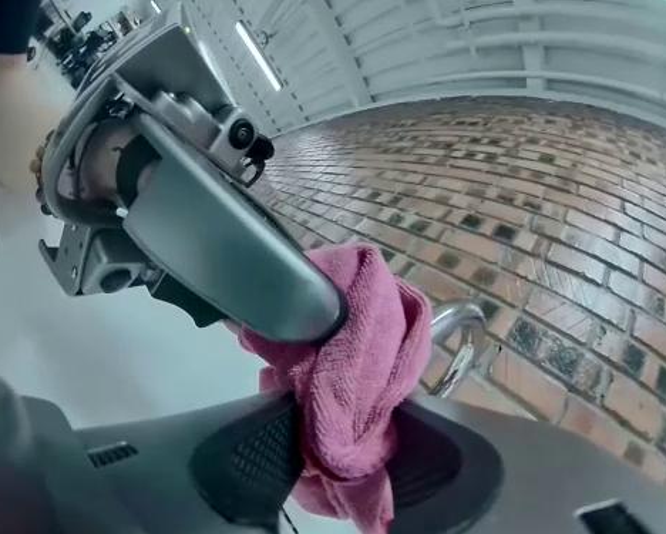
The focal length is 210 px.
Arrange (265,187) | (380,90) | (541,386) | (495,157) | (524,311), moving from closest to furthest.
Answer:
(541,386)
(524,311)
(495,157)
(265,187)
(380,90)

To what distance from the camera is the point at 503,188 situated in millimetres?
426

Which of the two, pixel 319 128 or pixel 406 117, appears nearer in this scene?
pixel 406 117

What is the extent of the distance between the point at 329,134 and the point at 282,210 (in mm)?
1017

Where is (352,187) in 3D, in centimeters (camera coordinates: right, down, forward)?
(6.7, -29.2, 76.0)

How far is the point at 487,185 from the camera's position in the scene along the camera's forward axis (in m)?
0.457

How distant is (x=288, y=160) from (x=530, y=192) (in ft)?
5.081

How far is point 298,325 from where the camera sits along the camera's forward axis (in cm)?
6.6

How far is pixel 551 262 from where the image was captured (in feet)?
0.888

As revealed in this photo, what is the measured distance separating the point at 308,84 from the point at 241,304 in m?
3.535

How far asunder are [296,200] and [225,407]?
929 mm

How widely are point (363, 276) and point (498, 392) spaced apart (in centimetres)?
29.0

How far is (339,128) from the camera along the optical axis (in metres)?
1.552

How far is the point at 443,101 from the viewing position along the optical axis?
105.5 centimetres

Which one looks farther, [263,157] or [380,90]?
[380,90]

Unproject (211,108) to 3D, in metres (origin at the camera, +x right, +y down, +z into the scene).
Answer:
(-0.071, -0.091, 0.102)

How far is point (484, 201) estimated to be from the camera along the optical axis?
0.430 m

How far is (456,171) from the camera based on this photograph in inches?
21.65

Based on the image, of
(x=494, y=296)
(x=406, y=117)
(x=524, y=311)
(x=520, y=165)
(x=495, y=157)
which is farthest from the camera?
(x=406, y=117)

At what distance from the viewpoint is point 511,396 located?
199 millimetres

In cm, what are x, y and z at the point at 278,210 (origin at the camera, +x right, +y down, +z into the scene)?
(-24.8, -25.8, 95.3)

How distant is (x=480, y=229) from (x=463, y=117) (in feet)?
2.591

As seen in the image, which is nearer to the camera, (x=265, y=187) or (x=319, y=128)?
(x=265, y=187)
